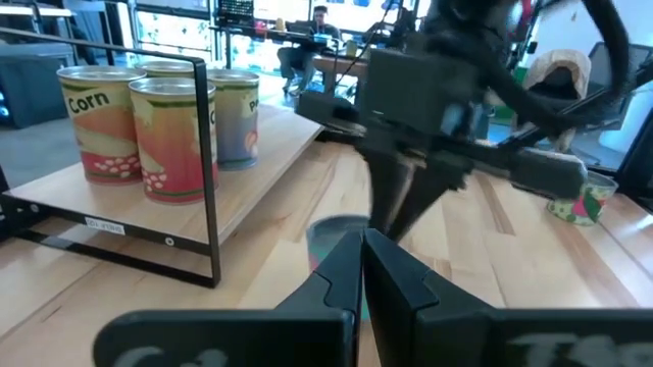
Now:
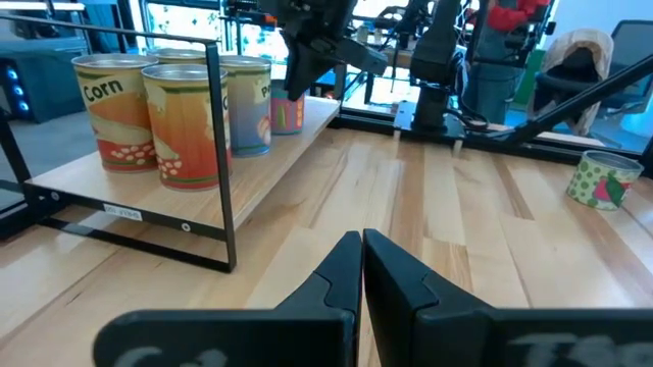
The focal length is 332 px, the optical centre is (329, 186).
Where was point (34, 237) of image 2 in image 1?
[11, 249]
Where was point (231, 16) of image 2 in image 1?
[221, 27]
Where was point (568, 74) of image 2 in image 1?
[549, 91]
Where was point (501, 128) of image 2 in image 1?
[484, 144]
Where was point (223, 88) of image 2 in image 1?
[211, 102]
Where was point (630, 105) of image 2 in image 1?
[607, 122]
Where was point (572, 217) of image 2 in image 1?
[552, 232]
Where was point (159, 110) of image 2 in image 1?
[146, 124]
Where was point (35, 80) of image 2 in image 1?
[17, 85]
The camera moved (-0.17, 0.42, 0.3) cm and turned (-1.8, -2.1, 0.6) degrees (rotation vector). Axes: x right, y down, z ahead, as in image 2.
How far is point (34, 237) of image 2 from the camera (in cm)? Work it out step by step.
Match in image 1: (11, 249)
Lens distortion: small
With the camera's turn undone = (11, 249) rotated by (1.8, 2.1, -0.6) degrees = (36, 239)
Parallax in x = 36 - 34 = 2 px, too small to triangulate
Depth by eye ≈ 29.2 cm
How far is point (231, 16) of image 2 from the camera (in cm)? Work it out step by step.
Match in image 1: (221, 27)
Lens distortion: small
With the camera's turn undone = (221, 27) rotated by (1.8, 2.1, -0.6) degrees = (231, 17)
Parallax in y = 17 - 16 = 1 px, too small to triangulate
Depth by eye ≈ 338.1 cm
